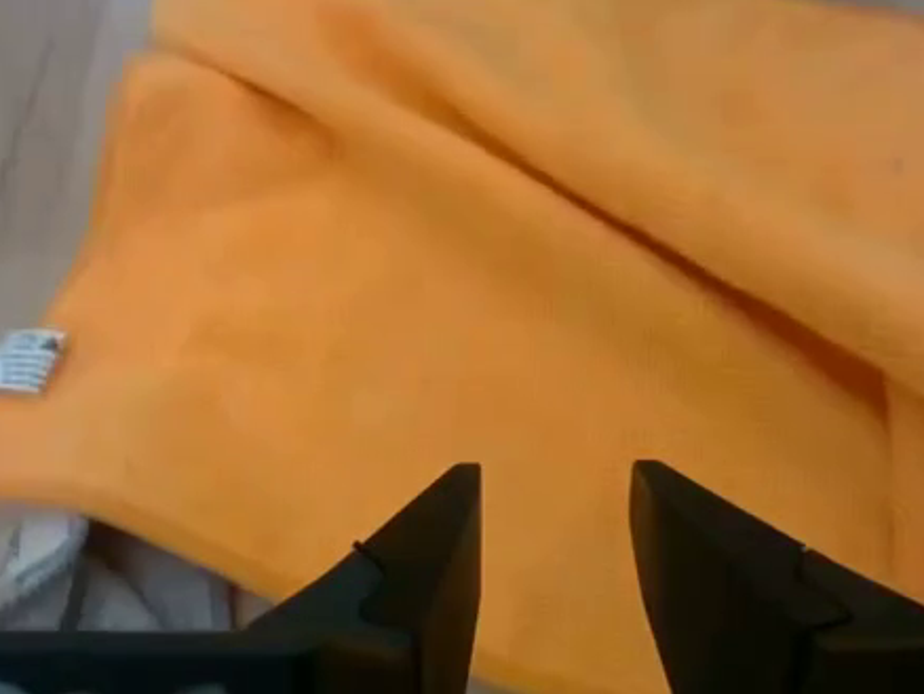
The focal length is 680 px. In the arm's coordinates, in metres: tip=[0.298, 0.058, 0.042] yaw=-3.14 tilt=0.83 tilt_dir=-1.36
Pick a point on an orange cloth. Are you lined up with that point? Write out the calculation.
Orange cloth: at (557, 233)
Spot straight below the gripper: (587, 551)
Gap right in the picture ≈ -0.002 m
Gap up in the picture ≈ 0.083 m
Picture right, in the arm's axes = (cos(yaw), sin(yaw)) = (cos(-3.14), sin(-3.14)) = (-1.000, -0.002)
Picture up, in the arm's axes = (-sin(yaw), cos(yaw)) = (0.002, -1.000)
Move = gap right × picture right + gap up × picture up = -0.002 × (-1.000, -0.002) + 0.083 × (0.002, -1.000) = (0.002, -0.083) m
New position = tip + move = (0.298, 0.058) + (0.002, -0.083) = (0.300, -0.025) m
Distance to move = √(0.002² + (-0.083)²) = 0.083 m
Lined up (within 0.02 m)? 0.083 ≥ 0.02, so no
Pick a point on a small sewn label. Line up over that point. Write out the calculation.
Small sewn label: at (13, 370)
Spot straight below the gripper: (587, 551)
Gap right in the picture ≈ -0.163 m
Gap up in the picture ≈ 0.055 m
Picture right, in the arm's axes = (cos(yaw), sin(yaw)) = (cos(-3.14), sin(-3.14)) = (-1.000, -0.002)
Picture up, in the arm's axes = (-sin(yaw), cos(yaw)) = (0.002, -1.000)
Move = gap right × picture right + gap up × picture up = -0.163 × (-1.000, -0.002) + 0.055 × (0.002, -1.000) = (0.163, -0.055) m
New position = tip + move = (0.298, 0.058) + (0.163, -0.055) = (0.461, 0.003) m
Distance to move = √(0.163² + (-0.055)²) = 0.172 m
Lined up to begin with (within 0.02 m)? 0.172 ≥ 0.02, so no
